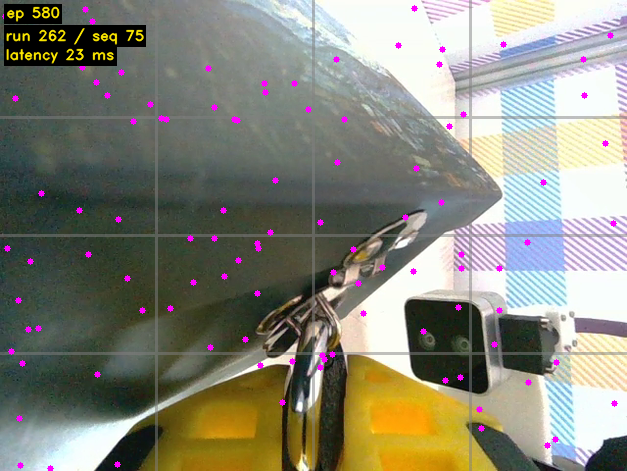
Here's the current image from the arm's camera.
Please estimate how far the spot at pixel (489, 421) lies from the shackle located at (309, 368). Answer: 1.3 inches
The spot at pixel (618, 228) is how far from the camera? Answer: 23.6 inches
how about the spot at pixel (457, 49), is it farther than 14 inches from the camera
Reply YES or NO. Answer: YES
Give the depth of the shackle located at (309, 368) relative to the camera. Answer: 2.8 inches
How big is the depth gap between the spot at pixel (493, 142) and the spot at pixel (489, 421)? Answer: 26.2 inches
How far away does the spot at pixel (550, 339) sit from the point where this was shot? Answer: 6.3 inches
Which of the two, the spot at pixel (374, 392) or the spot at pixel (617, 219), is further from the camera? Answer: the spot at pixel (617, 219)
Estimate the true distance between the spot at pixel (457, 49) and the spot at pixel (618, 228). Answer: 16.0 inches
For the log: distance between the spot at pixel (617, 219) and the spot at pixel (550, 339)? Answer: 23.3 inches
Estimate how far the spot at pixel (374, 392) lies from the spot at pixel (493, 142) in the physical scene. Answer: 30.3 inches
